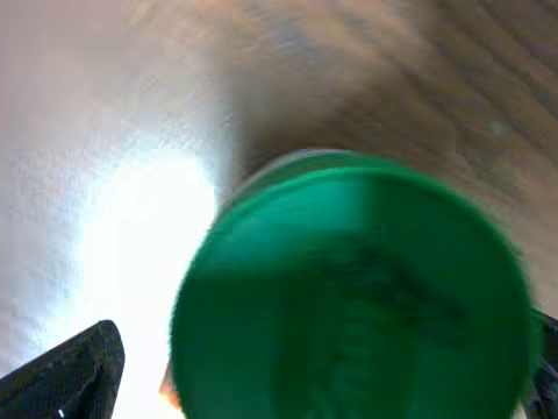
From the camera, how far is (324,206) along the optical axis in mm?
68

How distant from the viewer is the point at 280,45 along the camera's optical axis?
136mm

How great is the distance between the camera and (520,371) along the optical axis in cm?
7.1

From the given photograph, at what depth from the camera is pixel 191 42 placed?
13.6 centimetres

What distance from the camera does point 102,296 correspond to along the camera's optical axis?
0.156 metres

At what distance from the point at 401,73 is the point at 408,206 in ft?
0.290

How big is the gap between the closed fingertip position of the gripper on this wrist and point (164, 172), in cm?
8.6

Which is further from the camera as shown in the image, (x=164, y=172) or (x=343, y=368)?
(x=164, y=172)

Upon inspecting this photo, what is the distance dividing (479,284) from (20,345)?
0.176m

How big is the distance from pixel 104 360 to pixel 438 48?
14.3 cm

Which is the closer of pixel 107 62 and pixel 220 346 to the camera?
pixel 220 346

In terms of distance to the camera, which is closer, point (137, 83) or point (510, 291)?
point (510, 291)

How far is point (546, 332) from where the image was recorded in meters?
0.074

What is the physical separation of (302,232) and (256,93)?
8.5cm

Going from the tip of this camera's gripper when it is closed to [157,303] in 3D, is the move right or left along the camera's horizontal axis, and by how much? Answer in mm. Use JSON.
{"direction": "left", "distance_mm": 55}

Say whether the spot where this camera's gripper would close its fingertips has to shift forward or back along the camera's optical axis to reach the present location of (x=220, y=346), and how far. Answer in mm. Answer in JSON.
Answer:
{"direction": "back", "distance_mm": 23}

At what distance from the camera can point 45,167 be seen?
0.146 meters

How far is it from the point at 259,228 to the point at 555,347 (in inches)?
2.45

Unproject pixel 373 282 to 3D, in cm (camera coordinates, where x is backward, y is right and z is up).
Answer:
(-7.0, 1.8, -1.4)

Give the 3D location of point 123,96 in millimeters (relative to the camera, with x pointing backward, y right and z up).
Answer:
(-140, -56, 41)

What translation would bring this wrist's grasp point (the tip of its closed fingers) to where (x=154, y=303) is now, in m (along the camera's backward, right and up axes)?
(-0.061, -0.056, -0.003)

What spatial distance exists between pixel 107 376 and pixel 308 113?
10.3cm

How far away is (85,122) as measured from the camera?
0.142 m

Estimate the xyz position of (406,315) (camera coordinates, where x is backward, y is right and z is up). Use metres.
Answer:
(-0.071, 0.024, -0.020)

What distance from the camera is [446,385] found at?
0.237 ft
